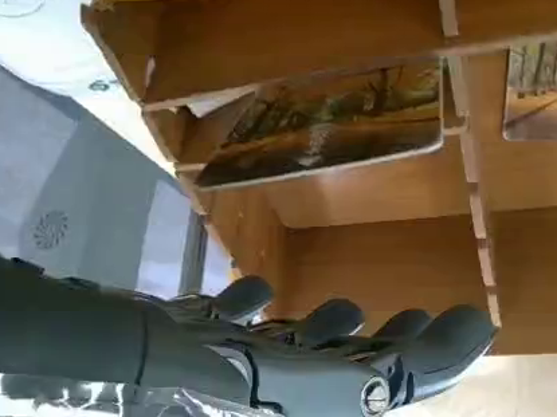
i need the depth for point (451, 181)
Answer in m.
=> It's 0.249m away.
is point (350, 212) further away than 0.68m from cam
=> no
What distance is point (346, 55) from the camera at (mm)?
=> Its depth is about 162mm.
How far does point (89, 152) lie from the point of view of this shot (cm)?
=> About 141.7cm.
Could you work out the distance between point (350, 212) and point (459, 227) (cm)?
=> It's about 5.1cm.
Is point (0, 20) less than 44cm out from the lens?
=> yes
